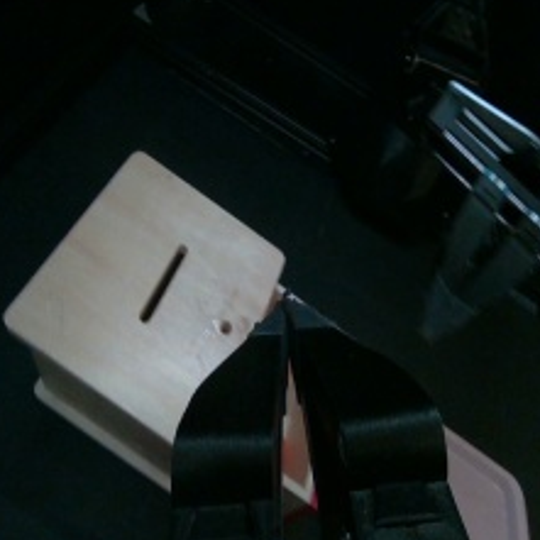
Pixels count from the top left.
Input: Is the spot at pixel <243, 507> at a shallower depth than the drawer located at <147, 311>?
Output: yes
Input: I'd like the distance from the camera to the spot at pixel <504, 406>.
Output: 46.6 centimeters from the camera.
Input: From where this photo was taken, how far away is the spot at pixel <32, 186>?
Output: 38.7 centimeters from the camera.
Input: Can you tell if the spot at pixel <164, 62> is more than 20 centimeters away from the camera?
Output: yes
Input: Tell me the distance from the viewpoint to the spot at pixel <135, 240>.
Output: Maybe 28.0 centimeters.
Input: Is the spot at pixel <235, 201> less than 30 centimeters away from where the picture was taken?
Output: no
